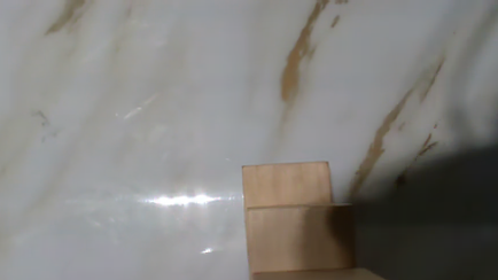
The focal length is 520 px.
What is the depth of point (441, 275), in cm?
32.8
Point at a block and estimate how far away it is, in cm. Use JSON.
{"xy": [294, 240], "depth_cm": 23.8}
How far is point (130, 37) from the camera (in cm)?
33.3
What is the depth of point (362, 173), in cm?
33.0
